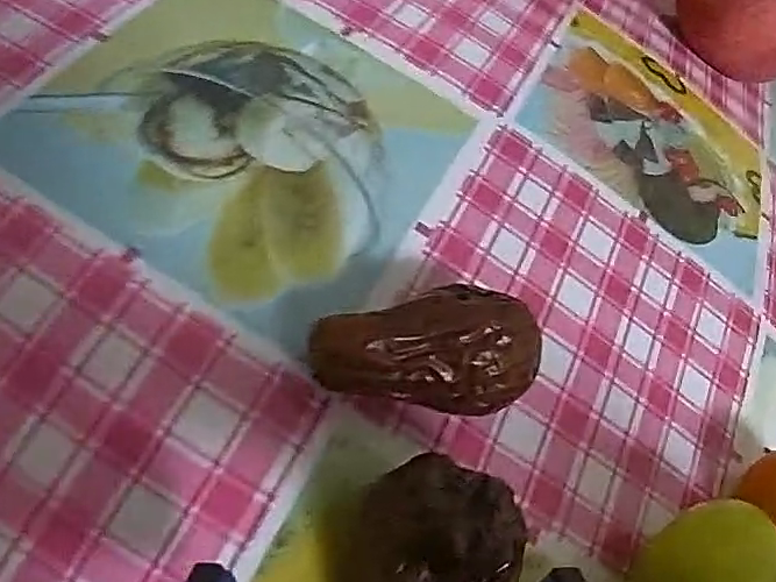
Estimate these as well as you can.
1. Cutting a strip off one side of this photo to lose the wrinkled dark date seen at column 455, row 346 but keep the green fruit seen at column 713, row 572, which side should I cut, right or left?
Left.
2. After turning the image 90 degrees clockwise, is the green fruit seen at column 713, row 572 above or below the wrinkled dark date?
Below.
